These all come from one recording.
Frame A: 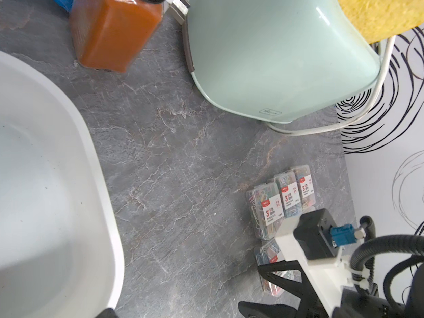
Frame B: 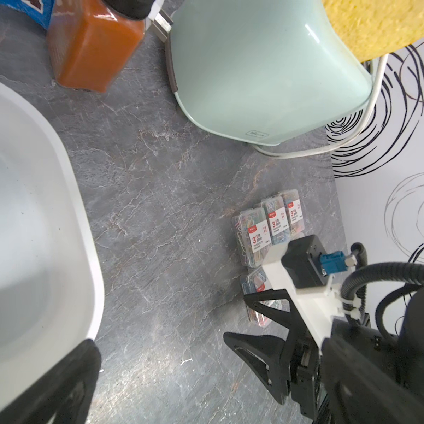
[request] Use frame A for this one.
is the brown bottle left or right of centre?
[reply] left
